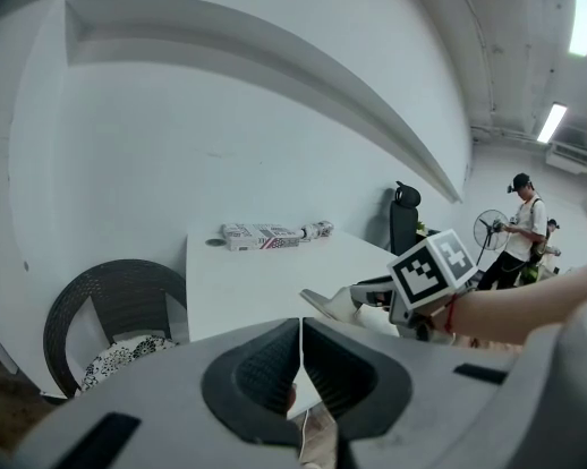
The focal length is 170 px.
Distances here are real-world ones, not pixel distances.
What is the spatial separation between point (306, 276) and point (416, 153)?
162.4 centimetres

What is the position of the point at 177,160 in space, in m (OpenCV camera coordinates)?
(-0.385, -0.244, 0.477)

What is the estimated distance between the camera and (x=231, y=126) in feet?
1.742

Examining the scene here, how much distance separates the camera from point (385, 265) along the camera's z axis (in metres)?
0.606

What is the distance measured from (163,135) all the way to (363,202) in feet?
3.548

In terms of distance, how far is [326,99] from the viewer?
68.4 cm

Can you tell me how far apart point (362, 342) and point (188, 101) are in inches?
28.15

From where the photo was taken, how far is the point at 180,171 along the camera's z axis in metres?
0.495

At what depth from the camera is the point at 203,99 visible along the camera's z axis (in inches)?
17.61

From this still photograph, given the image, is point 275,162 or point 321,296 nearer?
point 321,296

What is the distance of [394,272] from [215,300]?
308 mm

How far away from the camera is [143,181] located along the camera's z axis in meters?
0.438

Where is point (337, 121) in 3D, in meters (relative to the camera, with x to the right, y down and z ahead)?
(0.220, -0.575, 0.757)

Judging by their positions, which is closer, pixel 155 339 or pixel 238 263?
pixel 238 263

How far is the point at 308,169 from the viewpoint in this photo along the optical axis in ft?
2.497

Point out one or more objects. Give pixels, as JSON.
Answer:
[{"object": "person", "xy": [522, 224]}]

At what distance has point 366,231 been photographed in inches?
46.58

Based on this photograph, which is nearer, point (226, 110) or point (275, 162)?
point (226, 110)
